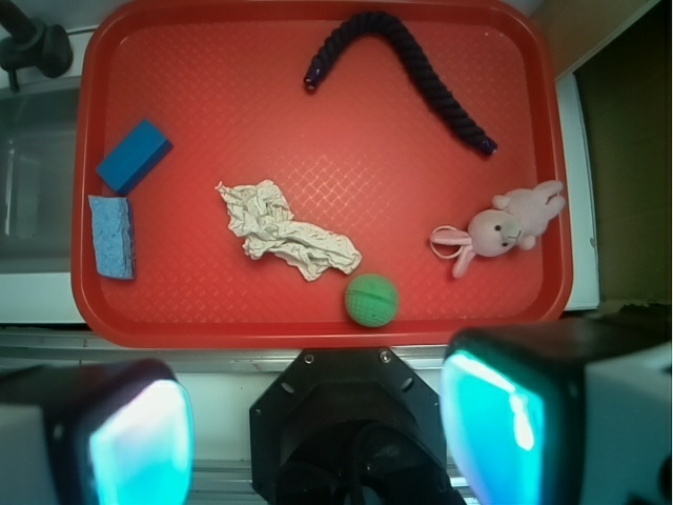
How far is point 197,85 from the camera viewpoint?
0.996 ft

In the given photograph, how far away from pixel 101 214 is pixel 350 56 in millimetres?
256

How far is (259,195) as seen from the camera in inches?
11.47

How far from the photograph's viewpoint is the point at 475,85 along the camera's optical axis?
30.9cm

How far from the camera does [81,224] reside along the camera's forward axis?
0.915 feet

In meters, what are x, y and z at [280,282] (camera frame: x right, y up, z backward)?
(-0.033, -0.021, -0.294)

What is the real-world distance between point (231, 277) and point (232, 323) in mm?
39

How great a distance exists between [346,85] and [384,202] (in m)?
0.110

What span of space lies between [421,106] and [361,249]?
0.140 m

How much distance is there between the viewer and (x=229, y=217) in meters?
0.296

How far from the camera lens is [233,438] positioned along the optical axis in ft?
0.958

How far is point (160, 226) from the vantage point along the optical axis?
0.968 feet

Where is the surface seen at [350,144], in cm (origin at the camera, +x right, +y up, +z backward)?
(2.7, 9.9, -30.2)

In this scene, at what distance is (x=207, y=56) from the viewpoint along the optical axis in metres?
0.305

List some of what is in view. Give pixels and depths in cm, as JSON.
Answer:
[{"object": "bunny", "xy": [504, 230], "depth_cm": 27.7}]
